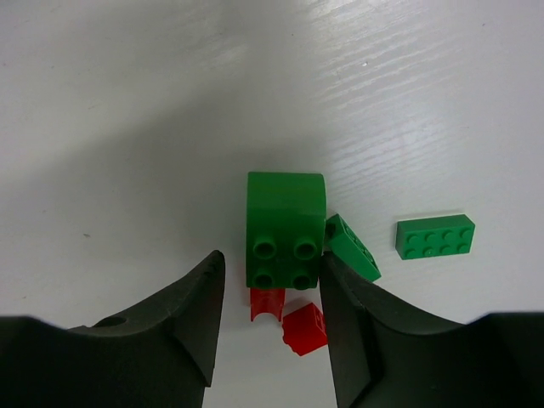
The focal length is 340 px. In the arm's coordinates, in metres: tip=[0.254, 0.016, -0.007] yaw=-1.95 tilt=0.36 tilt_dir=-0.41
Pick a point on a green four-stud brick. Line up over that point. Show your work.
Green four-stud brick: at (285, 217)
Where the gripper would land: (271, 258)
Error right in the image ≈ 0.005 m
Error up in the image ≈ 0.028 m
Image right, in the arm's axes = (cos(yaw), sin(yaw)) = (cos(-1.95), sin(-1.95)) = (-0.370, -0.929)
Image up, in the arm's axes = (-sin(yaw), cos(yaw)) = (0.929, -0.370)
Move = error right * image right + error up * image up = 0.005 * (-0.370, -0.929) + 0.028 * (0.929, -0.370) = (0.024, -0.015) m
Target = tip + move = (0.254, 0.016) + (0.024, -0.015) = (0.278, 0.001) m
Distance to move = sqrt(0.024^2 + (-0.015)^2) = 0.028 m
Lined up before moving (within 0.02 m)? 0.028 >= 0.02, so no
